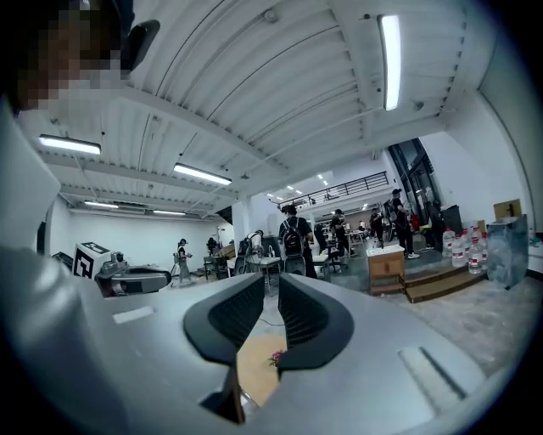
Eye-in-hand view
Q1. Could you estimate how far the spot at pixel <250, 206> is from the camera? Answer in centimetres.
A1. About 408 cm

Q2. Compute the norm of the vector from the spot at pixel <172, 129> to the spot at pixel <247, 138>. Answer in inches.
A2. About 47 in

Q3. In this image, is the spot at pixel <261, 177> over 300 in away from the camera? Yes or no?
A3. No

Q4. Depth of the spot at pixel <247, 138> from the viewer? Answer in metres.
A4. About 1.96 m

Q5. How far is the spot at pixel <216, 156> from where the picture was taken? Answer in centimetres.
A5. About 228 cm

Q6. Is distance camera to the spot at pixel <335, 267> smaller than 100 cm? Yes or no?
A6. No

